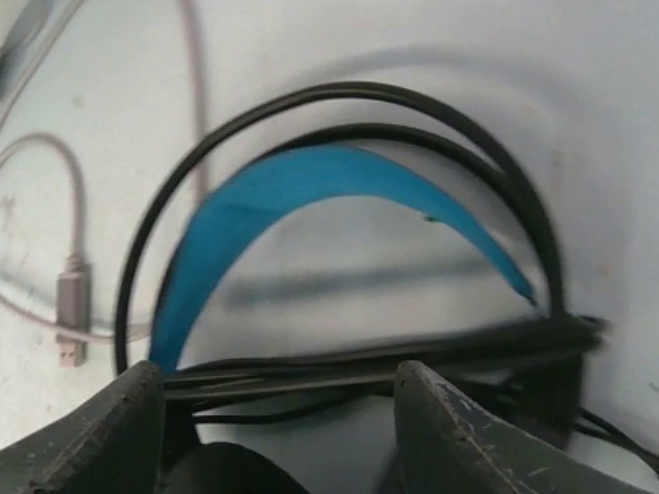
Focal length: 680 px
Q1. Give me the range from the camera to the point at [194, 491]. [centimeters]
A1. 20.2 cm from the camera.

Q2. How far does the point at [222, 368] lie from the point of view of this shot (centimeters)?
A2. Its depth is about 23.3 cm.

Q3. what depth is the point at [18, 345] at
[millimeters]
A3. Estimated at 348 mm.

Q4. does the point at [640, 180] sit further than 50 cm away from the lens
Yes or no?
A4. No.

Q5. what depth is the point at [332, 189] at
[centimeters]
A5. Maybe 27.2 cm.

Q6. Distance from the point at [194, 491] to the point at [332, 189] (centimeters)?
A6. roughly 12.8 cm

